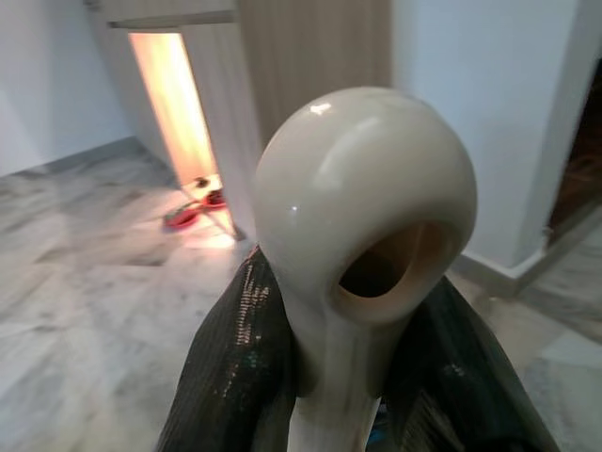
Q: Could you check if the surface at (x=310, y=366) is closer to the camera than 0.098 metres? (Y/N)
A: Y
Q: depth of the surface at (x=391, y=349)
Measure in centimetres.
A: approx. 6.8 centimetres
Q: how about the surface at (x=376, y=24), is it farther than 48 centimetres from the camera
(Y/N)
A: Y
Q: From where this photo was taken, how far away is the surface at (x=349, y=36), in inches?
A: approx. 38.5 inches
